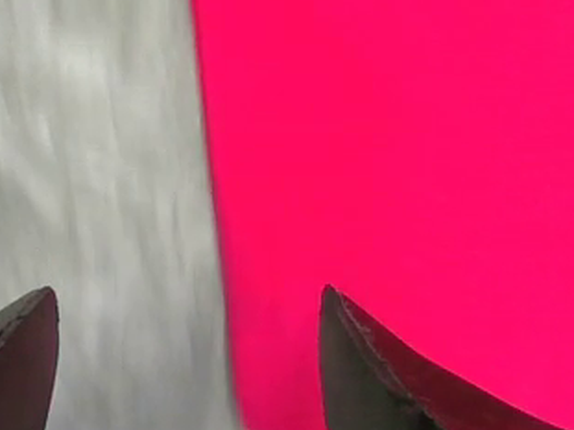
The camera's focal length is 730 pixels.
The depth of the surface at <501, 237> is 8.8 inches.
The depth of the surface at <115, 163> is 7.6 inches.
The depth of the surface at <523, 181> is 8.6 inches.
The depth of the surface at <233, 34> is 7.5 inches.
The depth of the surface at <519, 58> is 8.2 inches.
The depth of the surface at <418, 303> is 8.9 inches.
